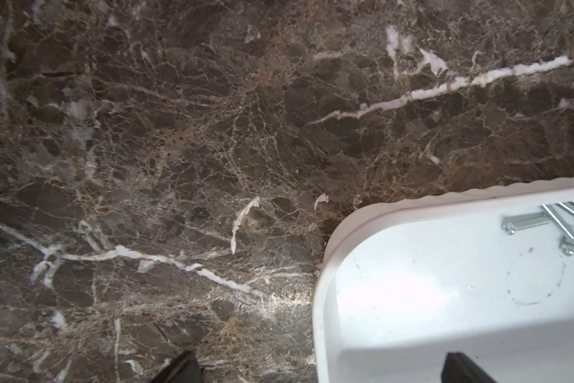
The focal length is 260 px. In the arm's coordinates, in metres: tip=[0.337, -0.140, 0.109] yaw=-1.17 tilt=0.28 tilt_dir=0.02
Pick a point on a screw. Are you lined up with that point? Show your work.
Screw: at (569, 249)
Going straight down, the gripper lands at: (316, 316)
Error right in the image ≈ 0.198 m
Error up in the image ≈ 0.004 m
Image right, in the arm's axes = (cos(yaw), sin(yaw)) = (cos(-1.17), sin(-1.17)) = (0.390, -0.921)
Image up, in the arm's axes = (-sin(yaw), cos(yaw)) = (0.921, 0.390)
Move = error right · image right + error up · image up = 0.198 · (0.390, -0.921) + 0.004 · (0.921, 0.390) = (0.081, -0.181) m
Goal = tip + move = (0.337, -0.140) + (0.081, -0.181) = (0.418, -0.321) m
Distance to move = √(0.081² + (-0.181)²) = 0.198 m
Lined up (within 0.02 m)? 0.198 ≥ 0.02, so no
